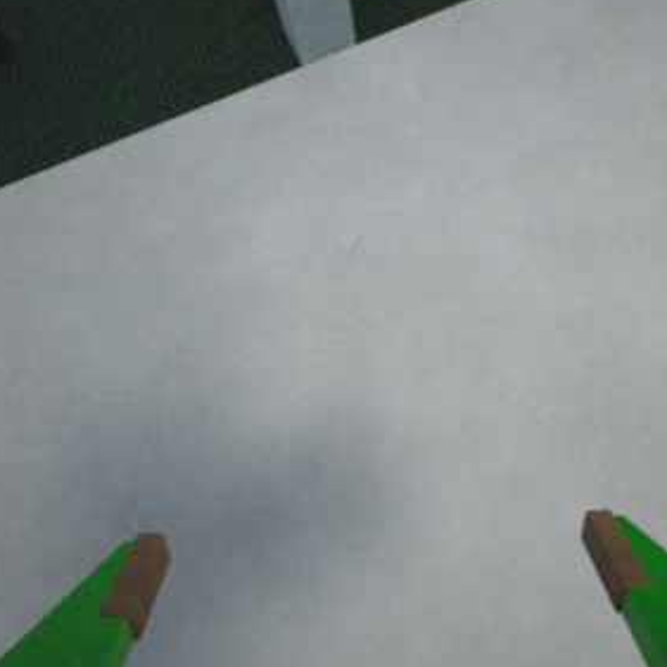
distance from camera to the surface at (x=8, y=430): 11.6 inches
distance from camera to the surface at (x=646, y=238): 10.2 inches
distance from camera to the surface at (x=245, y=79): 52.3 inches
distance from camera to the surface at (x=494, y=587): 9.1 inches
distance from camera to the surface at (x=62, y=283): 12.4 inches
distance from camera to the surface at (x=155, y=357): 11.5 inches
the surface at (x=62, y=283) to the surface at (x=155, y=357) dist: 3.1 inches
